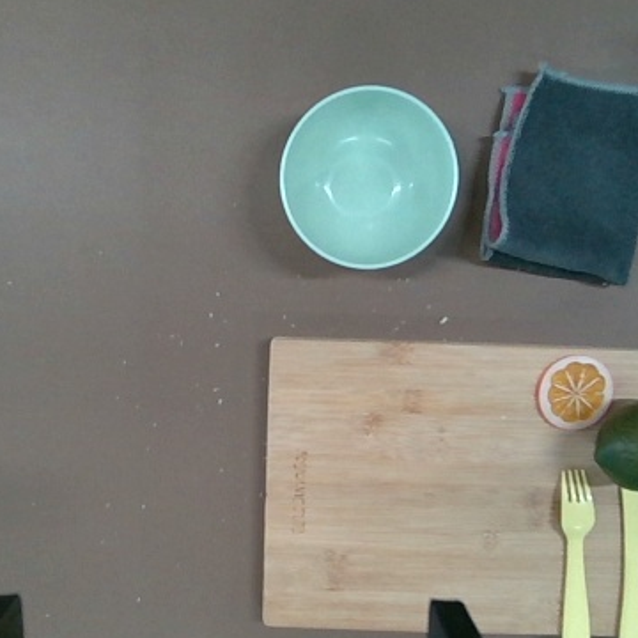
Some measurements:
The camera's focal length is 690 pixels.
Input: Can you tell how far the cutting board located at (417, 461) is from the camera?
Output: Approx. 53.5 centimeters.
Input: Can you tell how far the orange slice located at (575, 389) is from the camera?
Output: Approx. 51.7 centimeters.
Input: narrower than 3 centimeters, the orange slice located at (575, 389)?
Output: Nope.
